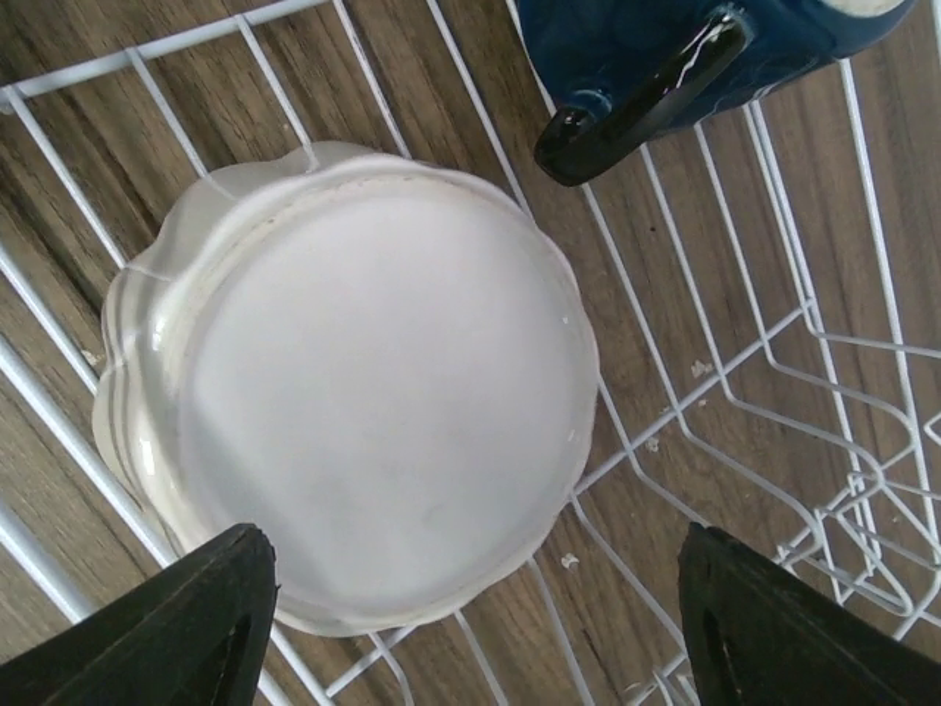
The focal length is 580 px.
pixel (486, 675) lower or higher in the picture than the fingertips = lower
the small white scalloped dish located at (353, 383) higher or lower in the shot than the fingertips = higher
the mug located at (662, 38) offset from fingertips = right by 5.2 cm, up by 8.4 cm, forward by 11.1 cm
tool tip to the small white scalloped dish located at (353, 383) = 5.2 cm
